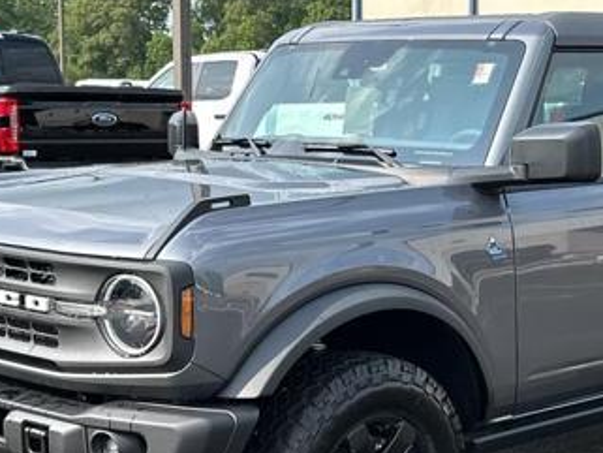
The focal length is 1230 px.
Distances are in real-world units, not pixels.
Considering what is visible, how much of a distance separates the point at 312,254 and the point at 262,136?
5.00 feet

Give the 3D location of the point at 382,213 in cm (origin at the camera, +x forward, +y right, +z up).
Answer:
(389, 26, 4)

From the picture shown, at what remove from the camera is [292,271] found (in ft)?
11.8

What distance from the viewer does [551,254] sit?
4.26 metres

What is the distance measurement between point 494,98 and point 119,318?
5.64 feet

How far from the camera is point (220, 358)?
344 centimetres

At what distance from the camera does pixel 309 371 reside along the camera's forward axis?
3.74m

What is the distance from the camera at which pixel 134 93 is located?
11.2 metres

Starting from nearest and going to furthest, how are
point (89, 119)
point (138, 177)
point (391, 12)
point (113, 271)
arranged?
point (113, 271)
point (138, 177)
point (89, 119)
point (391, 12)

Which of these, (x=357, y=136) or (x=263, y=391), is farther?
(x=357, y=136)

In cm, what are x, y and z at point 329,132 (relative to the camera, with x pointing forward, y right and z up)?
(480, 11, 37)

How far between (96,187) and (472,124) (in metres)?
1.34

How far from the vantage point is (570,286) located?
4.32 meters

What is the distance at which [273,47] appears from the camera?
216 inches

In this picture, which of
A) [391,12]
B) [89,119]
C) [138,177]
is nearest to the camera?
[138,177]

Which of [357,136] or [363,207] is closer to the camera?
[363,207]

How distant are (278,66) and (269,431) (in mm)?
2148

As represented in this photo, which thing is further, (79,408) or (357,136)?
(357,136)

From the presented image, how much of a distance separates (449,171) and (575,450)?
217cm

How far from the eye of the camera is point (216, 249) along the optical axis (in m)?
3.45

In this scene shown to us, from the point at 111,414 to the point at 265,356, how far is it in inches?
18.0

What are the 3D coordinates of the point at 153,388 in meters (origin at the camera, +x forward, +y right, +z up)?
(3.42, -0.41, -0.45)

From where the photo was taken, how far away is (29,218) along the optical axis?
150 inches
